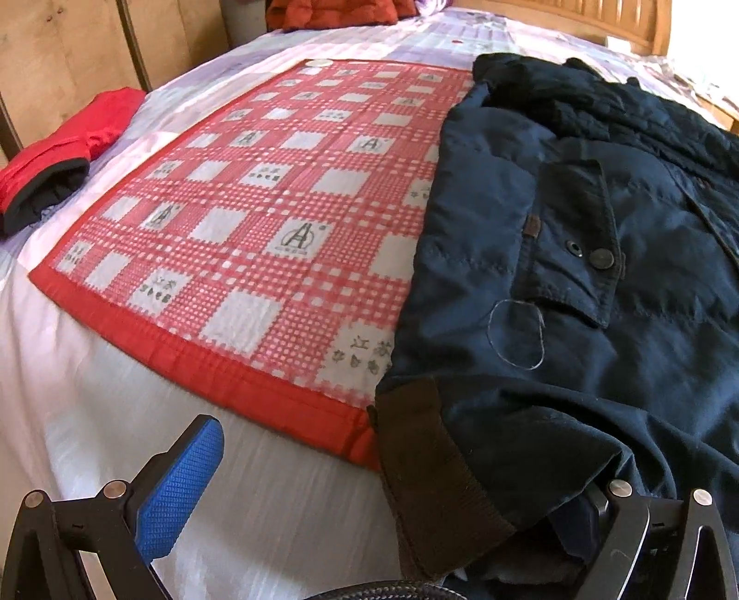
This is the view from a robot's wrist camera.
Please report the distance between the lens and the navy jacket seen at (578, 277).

0.157 m

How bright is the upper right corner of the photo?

It is very bright and looks washed out to white.

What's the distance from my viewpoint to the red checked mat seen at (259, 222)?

0.217 m

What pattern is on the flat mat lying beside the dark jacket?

red and white checks

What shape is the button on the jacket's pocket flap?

round

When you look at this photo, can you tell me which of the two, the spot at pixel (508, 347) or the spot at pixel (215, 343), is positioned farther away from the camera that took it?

The spot at pixel (215, 343)

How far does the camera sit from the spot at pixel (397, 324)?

0.158 m

